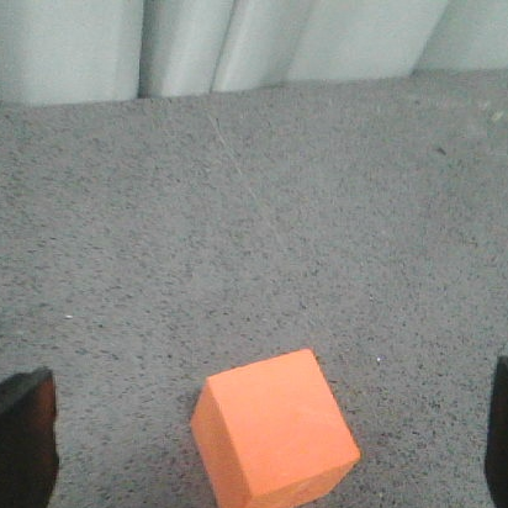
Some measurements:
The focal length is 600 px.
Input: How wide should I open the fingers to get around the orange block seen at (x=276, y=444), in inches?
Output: Maybe 3.1 in.
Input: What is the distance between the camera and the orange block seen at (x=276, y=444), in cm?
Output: Looks like 28.3 cm.
